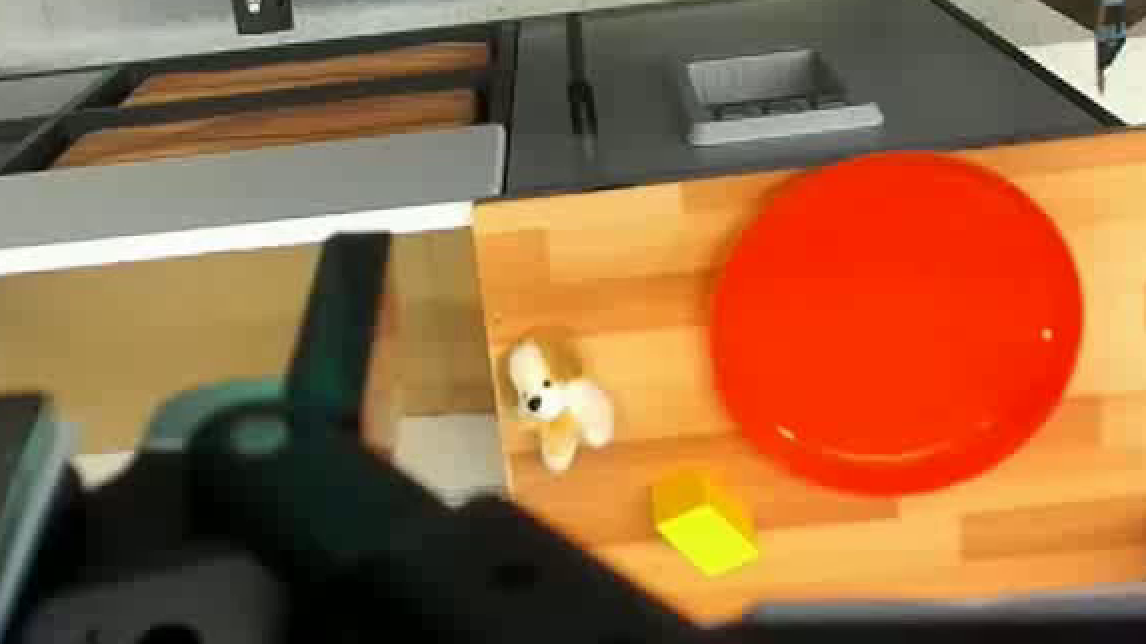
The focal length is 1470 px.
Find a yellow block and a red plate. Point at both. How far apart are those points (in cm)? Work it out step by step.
Yellow block: at (705, 521), depth ≈ 71.7 cm
Red plate: at (901, 291), depth ≈ 71.5 cm
Offset in the image plane ≈ 14.8 cm
Depth offset = 71.7 − 71.5 = 0.2 cm
Distance = √(offset in the image plane² + depth offset²) = √(14.8² + 0.2²) = 14.8 cm
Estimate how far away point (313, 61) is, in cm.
118.7
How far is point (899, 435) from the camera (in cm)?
73.4
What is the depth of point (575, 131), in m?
0.848
